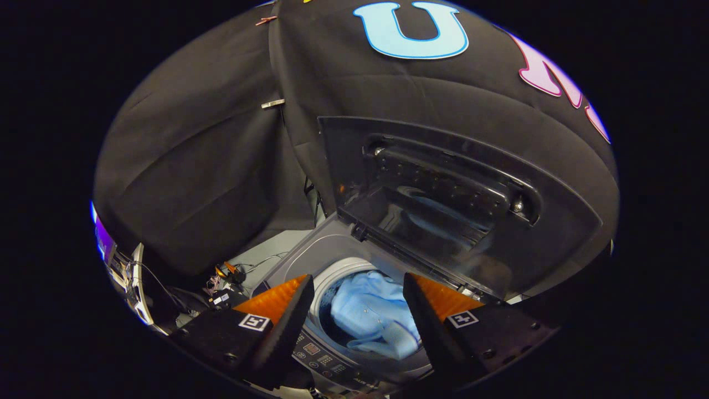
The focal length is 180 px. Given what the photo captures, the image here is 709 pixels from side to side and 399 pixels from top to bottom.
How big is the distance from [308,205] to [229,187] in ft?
1.79

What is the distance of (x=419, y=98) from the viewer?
38.5cm

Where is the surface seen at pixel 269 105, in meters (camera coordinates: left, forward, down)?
(0.421, 0.643, -0.543)

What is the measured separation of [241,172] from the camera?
773mm

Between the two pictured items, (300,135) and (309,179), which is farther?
(309,179)

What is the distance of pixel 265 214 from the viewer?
107.7 centimetres

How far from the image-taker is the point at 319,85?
1.786ft

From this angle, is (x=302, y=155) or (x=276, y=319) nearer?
(x=276, y=319)

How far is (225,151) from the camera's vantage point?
638 mm

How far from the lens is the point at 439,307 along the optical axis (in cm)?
8.6

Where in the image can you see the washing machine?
(299, 260)

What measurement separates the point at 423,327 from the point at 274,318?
0.284 ft

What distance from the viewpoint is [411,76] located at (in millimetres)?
342

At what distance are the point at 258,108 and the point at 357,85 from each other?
493 mm

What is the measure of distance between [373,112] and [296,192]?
0.77 m

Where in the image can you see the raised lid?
[443,205]

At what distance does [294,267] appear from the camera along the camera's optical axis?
0.31 metres

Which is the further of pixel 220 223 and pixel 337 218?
pixel 220 223

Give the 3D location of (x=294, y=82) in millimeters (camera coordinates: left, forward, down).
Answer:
(291, 583, -638)
